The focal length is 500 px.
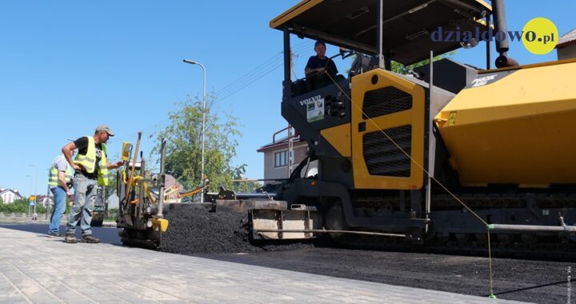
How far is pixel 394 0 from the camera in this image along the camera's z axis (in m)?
7.21

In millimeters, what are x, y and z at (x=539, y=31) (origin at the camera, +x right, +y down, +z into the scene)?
(3719, -1780, 7461)

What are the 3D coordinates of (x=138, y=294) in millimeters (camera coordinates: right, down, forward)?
(-997, 949, 3373)

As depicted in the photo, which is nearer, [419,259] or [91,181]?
[419,259]

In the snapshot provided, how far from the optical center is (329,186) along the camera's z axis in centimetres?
733

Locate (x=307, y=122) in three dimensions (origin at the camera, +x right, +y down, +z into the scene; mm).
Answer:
(299, -445, 7688)

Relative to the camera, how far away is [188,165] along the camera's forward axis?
2823cm

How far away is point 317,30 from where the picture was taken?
27.4 feet

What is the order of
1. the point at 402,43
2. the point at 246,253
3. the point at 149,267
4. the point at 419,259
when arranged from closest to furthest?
the point at 149,267 < the point at 419,259 < the point at 246,253 < the point at 402,43

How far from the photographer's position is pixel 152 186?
754 centimetres

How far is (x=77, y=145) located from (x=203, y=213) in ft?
7.26

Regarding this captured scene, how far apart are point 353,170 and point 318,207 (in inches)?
42.0

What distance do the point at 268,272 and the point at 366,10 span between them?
4.70 metres

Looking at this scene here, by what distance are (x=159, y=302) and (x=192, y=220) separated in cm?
408

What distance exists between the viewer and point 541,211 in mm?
5309

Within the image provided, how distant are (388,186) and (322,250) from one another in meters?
1.42

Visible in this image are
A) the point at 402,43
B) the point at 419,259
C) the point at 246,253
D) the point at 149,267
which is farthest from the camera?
the point at 402,43

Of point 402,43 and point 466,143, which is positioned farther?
point 402,43

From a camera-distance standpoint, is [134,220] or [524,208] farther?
[134,220]

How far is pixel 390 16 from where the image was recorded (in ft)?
25.5

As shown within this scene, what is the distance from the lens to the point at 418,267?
5.02 metres

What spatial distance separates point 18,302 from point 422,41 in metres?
7.39

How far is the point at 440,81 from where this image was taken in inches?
247
